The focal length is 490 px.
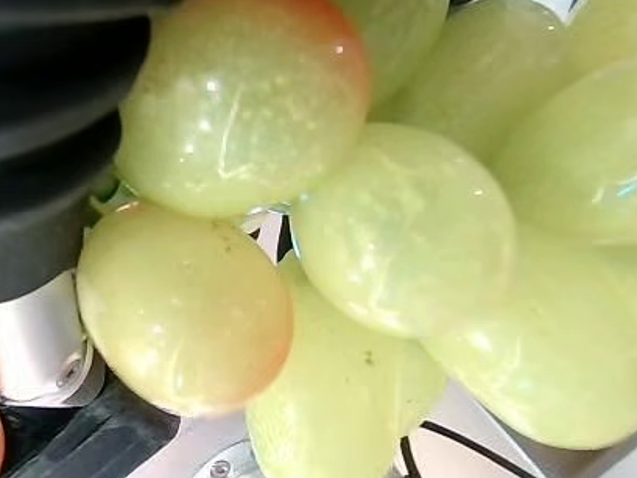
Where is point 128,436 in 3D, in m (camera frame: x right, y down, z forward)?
(-0.049, 0.051, 0.121)

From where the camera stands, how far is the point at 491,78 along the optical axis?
0.09 meters

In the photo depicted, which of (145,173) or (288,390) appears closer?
(145,173)

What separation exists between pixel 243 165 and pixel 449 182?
28 millimetres

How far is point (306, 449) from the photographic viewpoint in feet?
0.29

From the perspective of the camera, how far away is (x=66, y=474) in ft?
0.40

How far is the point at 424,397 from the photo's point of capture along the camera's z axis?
0.324 feet

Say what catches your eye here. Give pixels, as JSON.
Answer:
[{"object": "grapes", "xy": [419, 221]}]

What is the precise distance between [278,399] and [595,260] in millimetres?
57

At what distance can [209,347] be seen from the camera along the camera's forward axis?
0.235 feet

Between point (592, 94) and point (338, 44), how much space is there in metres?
0.04

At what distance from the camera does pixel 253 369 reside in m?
0.08

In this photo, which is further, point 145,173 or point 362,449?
point 362,449

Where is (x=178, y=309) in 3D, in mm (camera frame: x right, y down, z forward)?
(-20, 10, 69)

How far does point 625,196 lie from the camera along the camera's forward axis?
74 millimetres

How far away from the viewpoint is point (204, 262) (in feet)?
0.24
